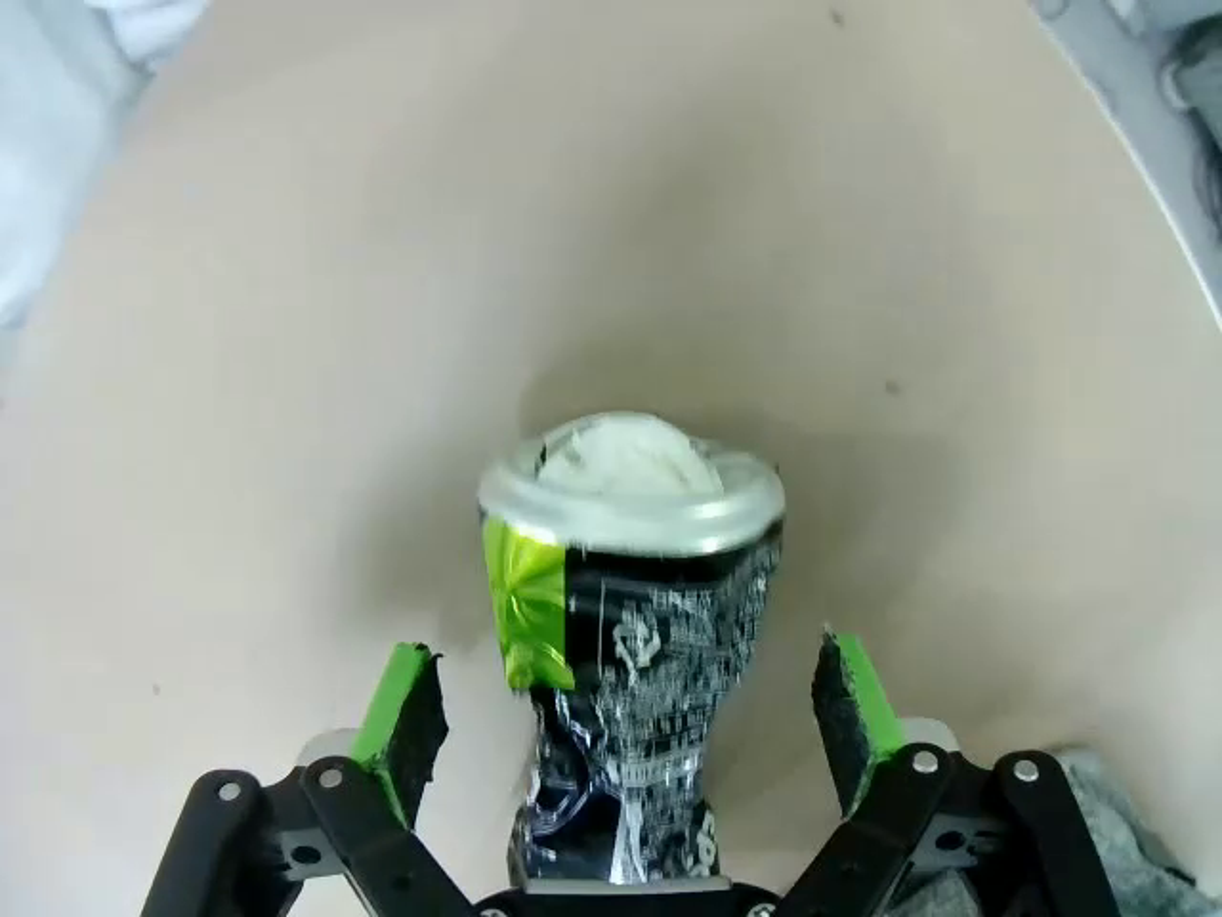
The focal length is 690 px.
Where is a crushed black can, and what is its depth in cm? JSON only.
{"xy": [631, 612], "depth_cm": 10.8}
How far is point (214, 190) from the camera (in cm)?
14.0
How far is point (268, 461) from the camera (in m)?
0.16
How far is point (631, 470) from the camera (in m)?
0.12
